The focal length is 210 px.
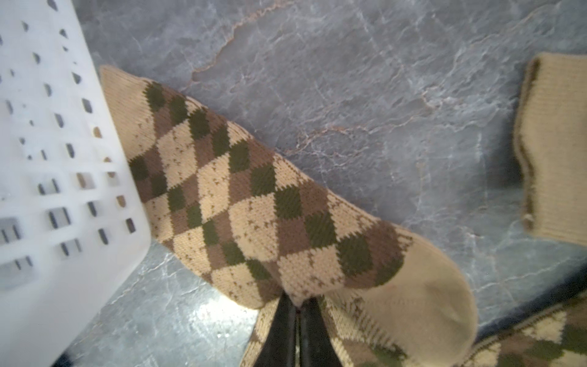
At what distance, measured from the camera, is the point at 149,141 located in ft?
0.34

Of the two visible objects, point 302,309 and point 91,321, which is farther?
point 91,321

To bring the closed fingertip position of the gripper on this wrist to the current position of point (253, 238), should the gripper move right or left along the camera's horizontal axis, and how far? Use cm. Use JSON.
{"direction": "left", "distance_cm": 2.0}

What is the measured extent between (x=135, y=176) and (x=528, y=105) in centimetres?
18.3

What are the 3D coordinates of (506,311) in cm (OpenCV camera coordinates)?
(10.3, 6.1, 10.1)

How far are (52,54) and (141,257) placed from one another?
93mm

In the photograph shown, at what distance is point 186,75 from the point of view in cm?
10.7

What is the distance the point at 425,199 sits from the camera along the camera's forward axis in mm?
99

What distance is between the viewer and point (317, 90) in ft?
0.33

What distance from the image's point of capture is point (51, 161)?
0.258 ft

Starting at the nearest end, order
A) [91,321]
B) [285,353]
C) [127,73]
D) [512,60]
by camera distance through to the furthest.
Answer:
[285,353], [512,60], [127,73], [91,321]

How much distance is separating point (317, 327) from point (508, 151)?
10.8 cm

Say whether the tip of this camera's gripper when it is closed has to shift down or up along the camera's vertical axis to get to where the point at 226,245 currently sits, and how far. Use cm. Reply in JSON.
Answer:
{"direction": "up", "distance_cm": 2.0}

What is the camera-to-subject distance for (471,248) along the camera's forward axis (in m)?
0.10

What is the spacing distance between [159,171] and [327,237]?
3.49 inches

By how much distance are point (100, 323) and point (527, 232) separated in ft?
0.80

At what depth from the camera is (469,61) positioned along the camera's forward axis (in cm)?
9.0

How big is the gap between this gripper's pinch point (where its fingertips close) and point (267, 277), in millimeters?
15

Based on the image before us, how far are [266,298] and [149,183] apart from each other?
0.08 m

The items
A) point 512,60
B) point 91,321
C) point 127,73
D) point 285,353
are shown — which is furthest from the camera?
point 91,321

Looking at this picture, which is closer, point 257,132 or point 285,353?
point 285,353

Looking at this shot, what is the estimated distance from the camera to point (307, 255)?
0.09m

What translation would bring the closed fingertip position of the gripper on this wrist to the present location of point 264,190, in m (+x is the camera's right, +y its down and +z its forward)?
(-0.014, -0.046, 0.000)

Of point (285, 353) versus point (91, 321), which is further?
point (91, 321)

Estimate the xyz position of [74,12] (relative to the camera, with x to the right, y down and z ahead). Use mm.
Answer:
(-118, -83, 110)

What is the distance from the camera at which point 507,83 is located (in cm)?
9.0

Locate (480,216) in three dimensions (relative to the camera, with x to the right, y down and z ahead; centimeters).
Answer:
(8.8, 1.7, 9.7)
